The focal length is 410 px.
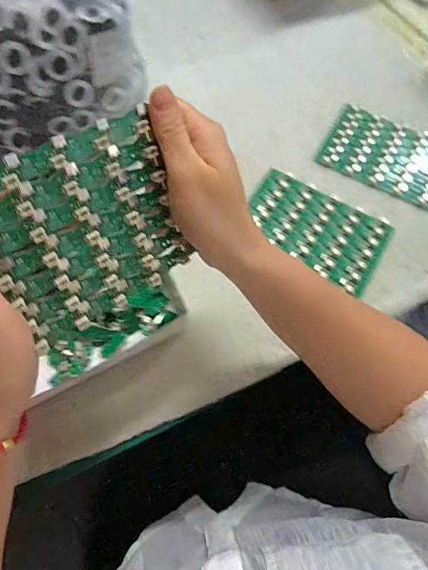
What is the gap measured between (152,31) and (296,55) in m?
0.215

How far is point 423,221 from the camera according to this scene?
495 millimetres

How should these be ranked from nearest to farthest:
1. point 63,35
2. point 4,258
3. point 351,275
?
point 4,258, point 63,35, point 351,275

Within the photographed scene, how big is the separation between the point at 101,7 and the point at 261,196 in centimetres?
25.3

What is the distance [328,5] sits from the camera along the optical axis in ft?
2.165

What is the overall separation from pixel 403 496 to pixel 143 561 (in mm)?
273

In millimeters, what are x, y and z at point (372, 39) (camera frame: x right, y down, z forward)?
(231, -364, 616)

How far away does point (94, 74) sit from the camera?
0.389 metres

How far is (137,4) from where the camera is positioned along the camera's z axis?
0.618 meters

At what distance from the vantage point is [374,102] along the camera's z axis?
0.572 m

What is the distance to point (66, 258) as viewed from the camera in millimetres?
258

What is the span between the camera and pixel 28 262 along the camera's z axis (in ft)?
0.796

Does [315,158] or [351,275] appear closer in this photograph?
[351,275]

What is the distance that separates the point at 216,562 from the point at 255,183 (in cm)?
37.6

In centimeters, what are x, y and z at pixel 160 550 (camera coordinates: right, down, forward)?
(-6.1, 28.8, 45.5)

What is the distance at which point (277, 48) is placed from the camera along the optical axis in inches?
23.61

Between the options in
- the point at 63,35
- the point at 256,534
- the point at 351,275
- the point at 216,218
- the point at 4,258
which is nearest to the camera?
the point at 4,258

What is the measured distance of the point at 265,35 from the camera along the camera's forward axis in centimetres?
61.0

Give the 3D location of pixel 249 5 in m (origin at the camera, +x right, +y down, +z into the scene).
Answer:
(0.054, -0.448, 0.647)

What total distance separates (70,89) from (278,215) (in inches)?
10.22

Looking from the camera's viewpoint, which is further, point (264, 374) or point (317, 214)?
point (317, 214)

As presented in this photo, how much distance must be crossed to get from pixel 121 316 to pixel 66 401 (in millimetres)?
94

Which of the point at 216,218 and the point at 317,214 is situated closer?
the point at 216,218
